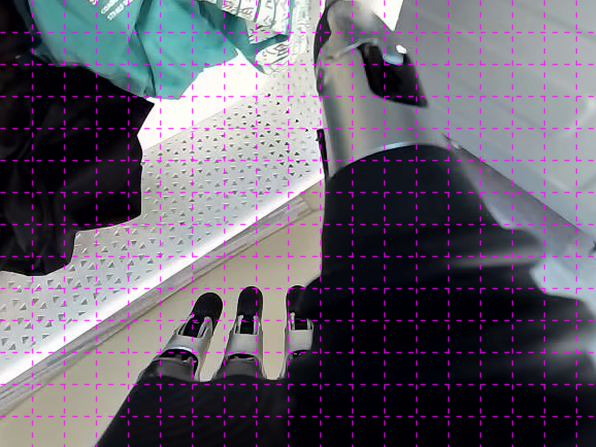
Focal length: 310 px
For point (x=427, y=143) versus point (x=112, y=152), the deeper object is point (x=112, y=152).
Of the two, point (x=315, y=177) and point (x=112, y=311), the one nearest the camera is point (x=112, y=311).
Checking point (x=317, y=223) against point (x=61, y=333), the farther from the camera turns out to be point (x=317, y=223).
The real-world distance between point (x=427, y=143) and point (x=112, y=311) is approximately 239 mm.
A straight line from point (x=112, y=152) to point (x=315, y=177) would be 162 mm long.
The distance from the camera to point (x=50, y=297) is 224 mm.
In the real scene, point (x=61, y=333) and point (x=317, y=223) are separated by 222 mm, point to point.
